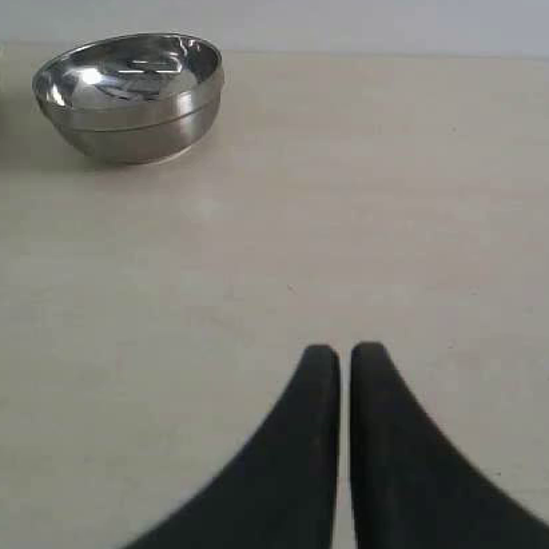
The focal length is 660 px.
- How far must I translate sideways so my jaws align with the smooth steel bowl @ (124, 114) in cm?
- 15.2 cm to the left
- find the forward offset of the smooth steel bowl @ (124, 114) from the fingertips along the gripper's pointing direction
I need it in cm.
- approx. 35.6 cm
